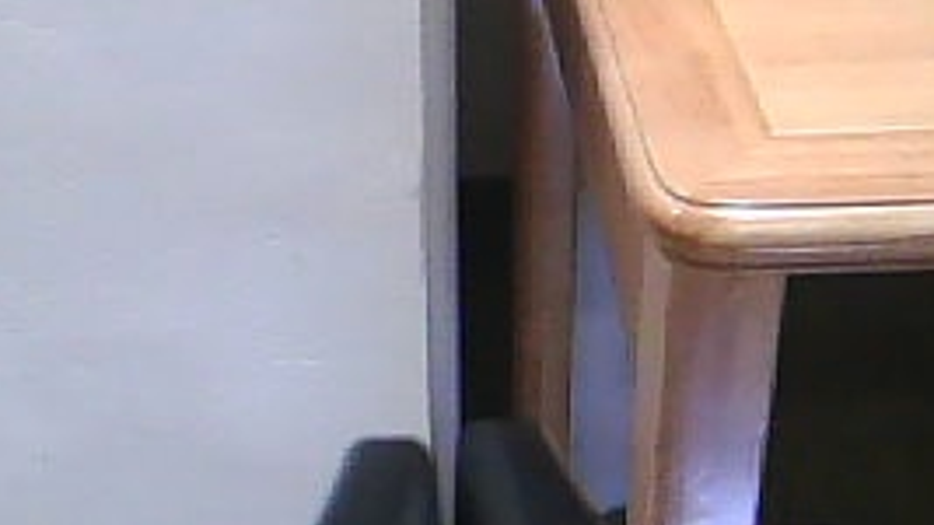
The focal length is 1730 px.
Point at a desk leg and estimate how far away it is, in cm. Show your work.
Position in the image: (704, 330)
Endpoints: (636, 460), (761, 474)
Apparent span = √((761 - 636)² + (474 - 460)²) = 126 px
Actual span ≈ 4.2 cm
Depth = focal length · actual span / apparent span = 1730 · 4.2 / 126 = 57.7 cm
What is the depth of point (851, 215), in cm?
51.5
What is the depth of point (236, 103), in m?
0.81
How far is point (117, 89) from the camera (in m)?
0.81
